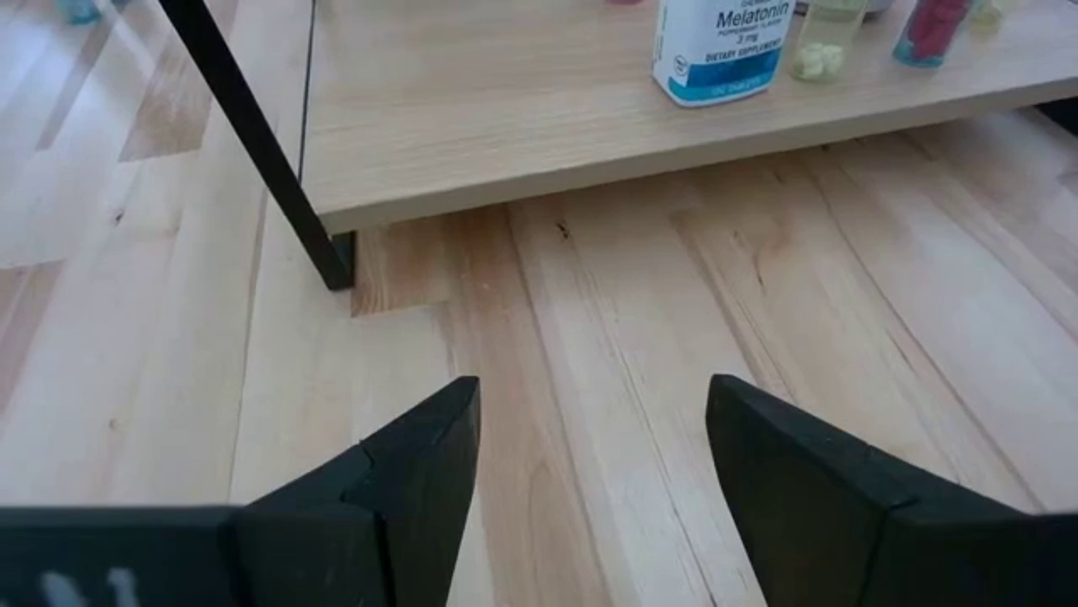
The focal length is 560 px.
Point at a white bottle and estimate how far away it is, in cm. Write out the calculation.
Pixel: (720, 36)
Endpoints: (656, 53), (779, 53)
Size in pixels = 779 - 656 = 123 px
Real size ≈ 5.1 cm
Depth = focal length × real size / size in pixels = 560 × 5.1 / 123 = 23.2 cm
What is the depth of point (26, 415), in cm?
21.7
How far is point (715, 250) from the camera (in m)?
0.26
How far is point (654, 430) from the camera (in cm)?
20.5
